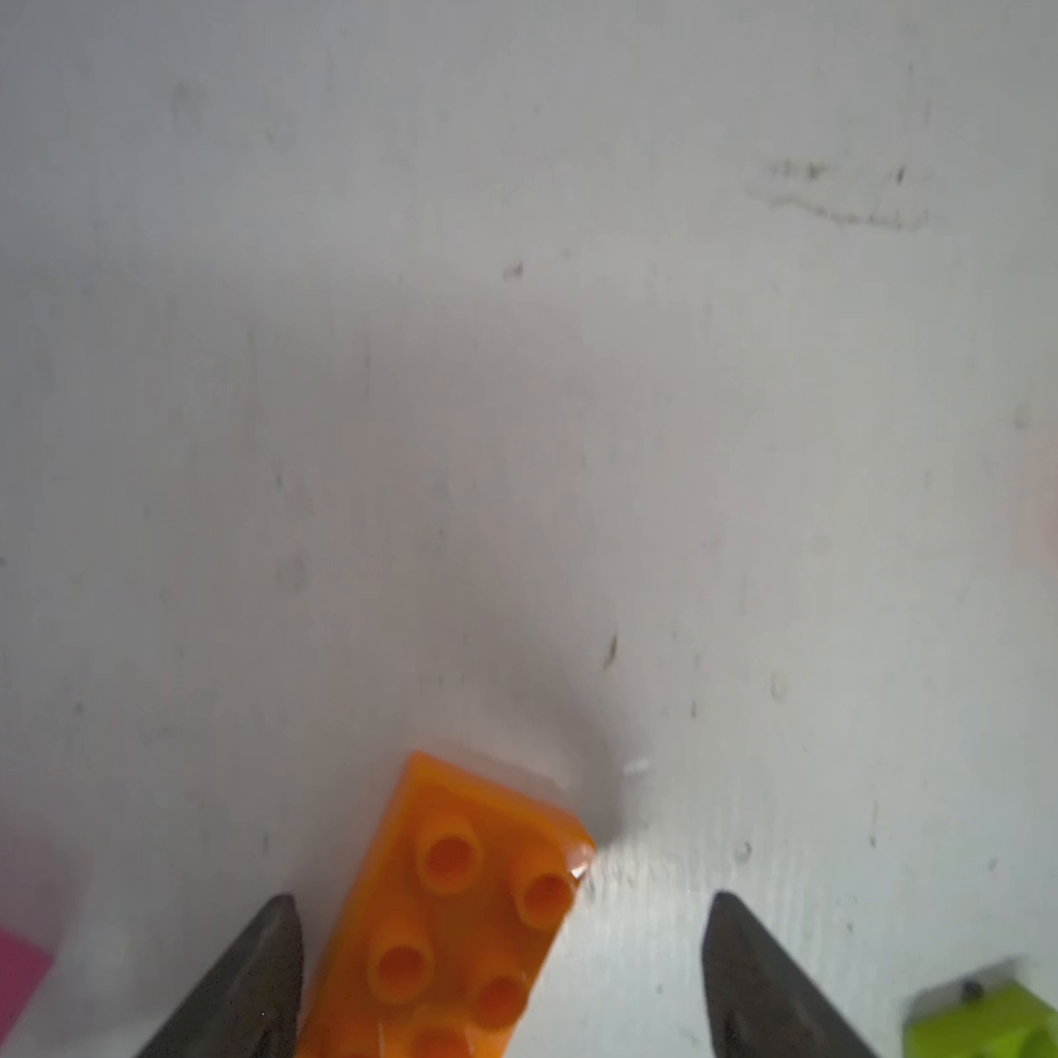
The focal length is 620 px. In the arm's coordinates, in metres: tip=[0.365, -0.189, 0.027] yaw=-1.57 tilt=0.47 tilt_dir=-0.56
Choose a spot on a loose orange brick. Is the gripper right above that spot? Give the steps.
Loose orange brick: at (452, 923)
Where the gripper would land: (465, 903)
Gap right in the image ≈ -0.003 m
Gap up in the image ≈ 0.000 m
Image right, in the arm's axes = (cos(yaw), sin(yaw)) = (cos(-1.57), sin(-1.57)) = (0.001, -1.000)
Image up, in the arm's axes = (-sin(yaw), cos(yaw)) = (1.000, 0.001)
Move = gap right × image right + gap up × image up = -0.003 × (0.001, -1.000) + 0.000 × (1.000, 0.001) = (0.000, 0.003) m
Target = tip + move = (0.365, -0.189) + (0.000, 0.003) = (0.365, -0.186) m
Length of the move = √(0.000² + 0.003²) = 0.003 m
Lined up (within 0.02 m)? 0.003 < 0.02, so yes
